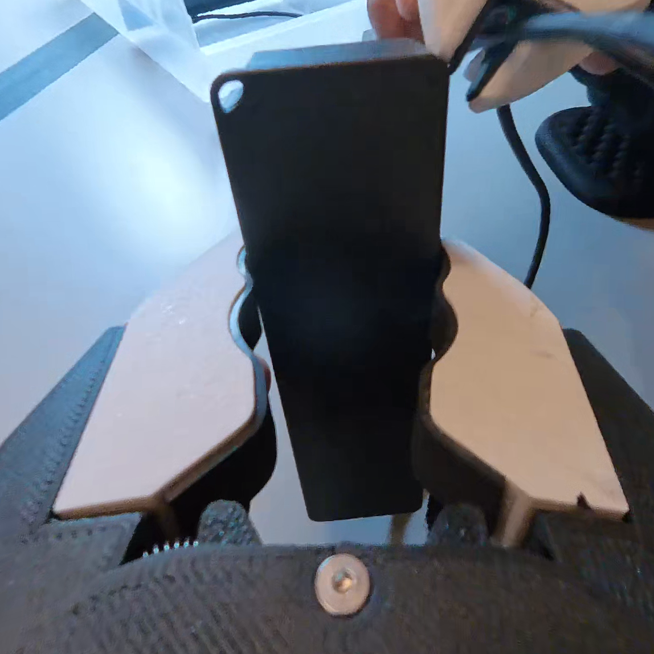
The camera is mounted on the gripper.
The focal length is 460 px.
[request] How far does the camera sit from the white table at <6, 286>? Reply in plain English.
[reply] Roughly 27 cm.
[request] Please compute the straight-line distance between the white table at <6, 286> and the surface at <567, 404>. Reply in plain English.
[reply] Estimated: 30 cm.
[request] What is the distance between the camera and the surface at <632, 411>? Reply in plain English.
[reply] It's about 7 cm away.
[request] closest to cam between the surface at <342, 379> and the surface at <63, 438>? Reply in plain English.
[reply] The surface at <63, 438> is nearer the lens.
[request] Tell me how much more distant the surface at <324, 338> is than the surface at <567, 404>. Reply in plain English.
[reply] Approximately 5 cm.
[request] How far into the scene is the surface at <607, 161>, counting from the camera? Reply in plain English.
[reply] 34 cm.
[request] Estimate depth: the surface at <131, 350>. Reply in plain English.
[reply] I'd say 9 cm.
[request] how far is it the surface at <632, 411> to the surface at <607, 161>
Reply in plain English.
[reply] They're about 34 cm apart.
